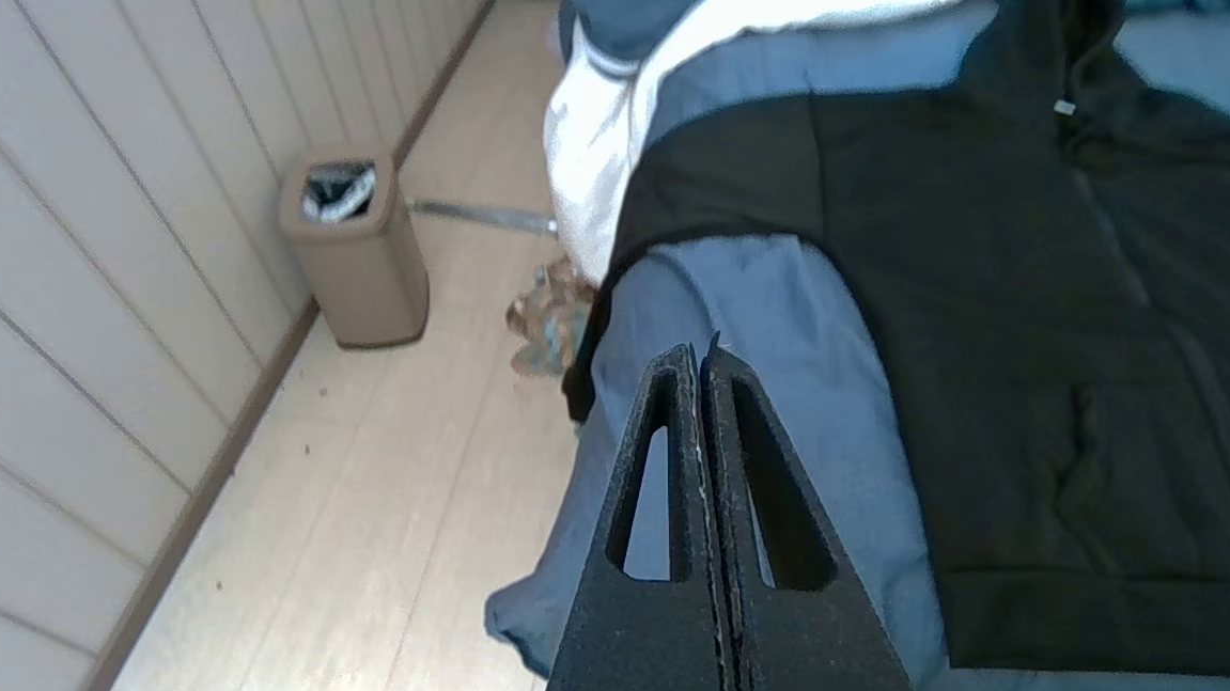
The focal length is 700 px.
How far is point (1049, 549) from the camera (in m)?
0.47
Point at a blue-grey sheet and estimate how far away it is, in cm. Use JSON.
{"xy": [756, 289], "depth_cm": 61.0}
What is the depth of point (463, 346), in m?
1.37
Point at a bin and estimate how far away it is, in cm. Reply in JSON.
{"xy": [357, 252], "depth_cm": 117.9}
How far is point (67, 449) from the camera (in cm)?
90.6
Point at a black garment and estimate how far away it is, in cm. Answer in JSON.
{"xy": [1074, 252], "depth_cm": 63.7}
